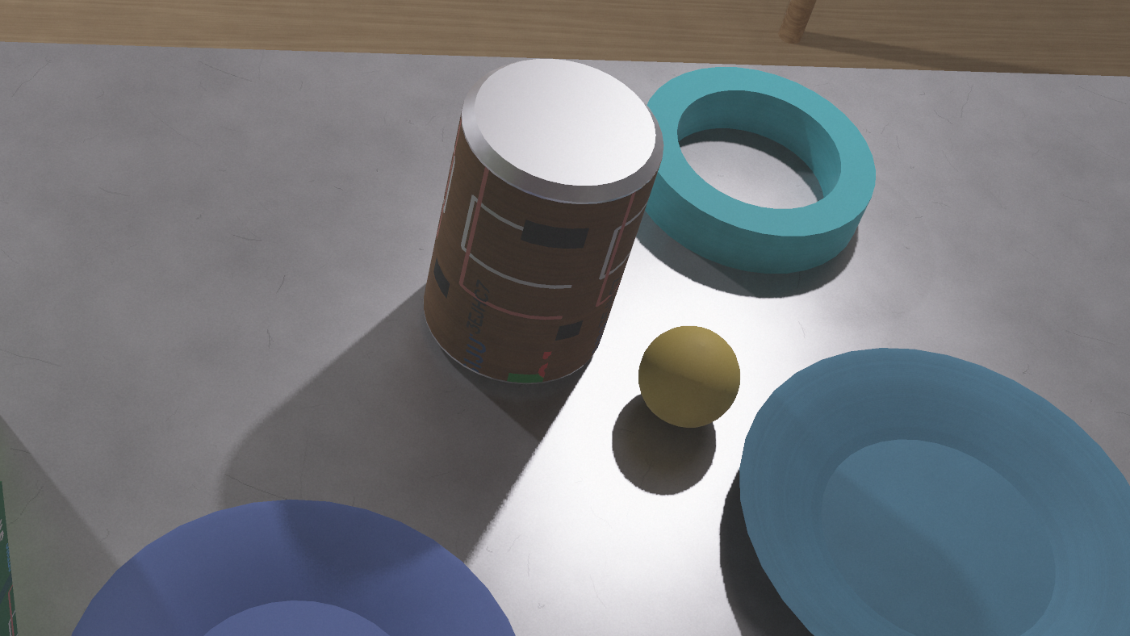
Prompt: How much distance separates the camera from the ball at pixel <689, 376>? Answer in millimetres. Digits only.
Response: 609

Prompt: 1100 mm — is the can at pixel <538, 218> closer than that to the camera?
Response: yes

Prompt: I'm wondering how far the can at pixel <538, 218> is from the plate at pixel <933, 504>. Answer in millimetres. Digits only.
Response: 201

Prompt: Estimate how far from the lens the plate at pixel <933, 504> is. Answer in millimetres. Digits only.
Response: 632

Prompt: What's the camera-distance offset of the spot at pixel <809, 378> beyond the spot at pixel <98, 581>? Answer in millimetres. Digits only.
Response: 102

Prompt: depth from camera for the spot at pixel <403, 566>
Answer in millimetres. Digits only.
Response: 555

Prompt: What's the depth of the spot at pixel <676, 350> in this frame? Answer in millimetres. Digits only.
Response: 613

Prompt: how far away is the spot at pixel <482, 99> from the camera in this shot
Answer in millimetres. Digits only.
Response: 574

